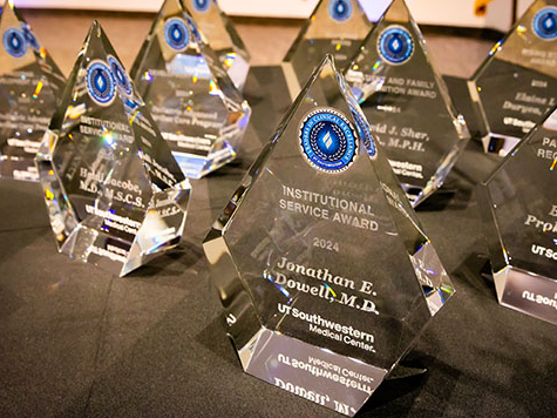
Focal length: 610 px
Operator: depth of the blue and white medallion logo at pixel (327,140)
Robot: 33.6 cm
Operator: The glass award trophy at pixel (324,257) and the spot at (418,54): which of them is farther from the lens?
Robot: the spot at (418,54)
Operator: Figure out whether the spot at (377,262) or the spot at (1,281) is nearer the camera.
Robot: the spot at (377,262)
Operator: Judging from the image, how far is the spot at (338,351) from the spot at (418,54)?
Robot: 30.1 cm
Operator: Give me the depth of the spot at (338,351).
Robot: 36.9 cm
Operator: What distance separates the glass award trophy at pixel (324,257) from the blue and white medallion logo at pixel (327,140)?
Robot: 7.1 cm
